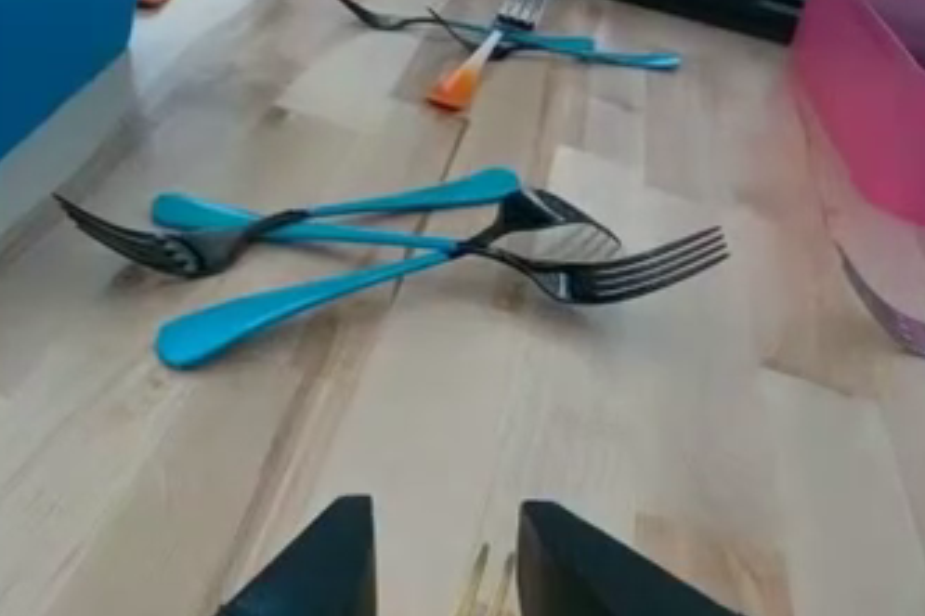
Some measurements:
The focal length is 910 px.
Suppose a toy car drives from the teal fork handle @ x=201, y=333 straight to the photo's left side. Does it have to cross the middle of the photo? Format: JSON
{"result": "no"}
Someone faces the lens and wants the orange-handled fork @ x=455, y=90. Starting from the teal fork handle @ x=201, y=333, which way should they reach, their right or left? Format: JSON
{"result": "left"}
